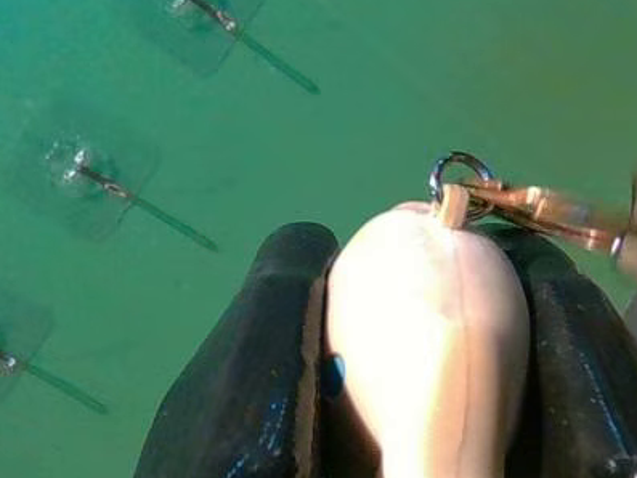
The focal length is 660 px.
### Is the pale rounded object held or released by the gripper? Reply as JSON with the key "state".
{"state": "held"}

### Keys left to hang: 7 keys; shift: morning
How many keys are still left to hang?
7 keys

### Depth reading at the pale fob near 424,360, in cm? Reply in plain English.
About 6.4 cm.

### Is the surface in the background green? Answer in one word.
Yes

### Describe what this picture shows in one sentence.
A gripper with dark fingers holds a pale, rounded fob with a metal ring and clasp, in front of a green surface with clear square patches that have thin metal pieces on them.

